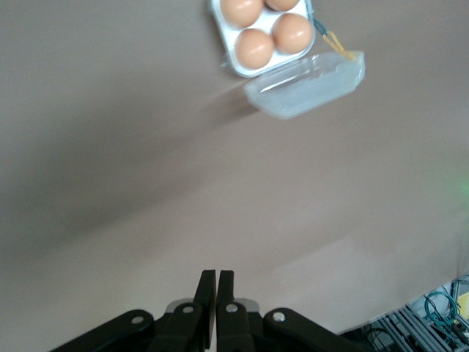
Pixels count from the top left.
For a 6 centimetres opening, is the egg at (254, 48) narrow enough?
yes

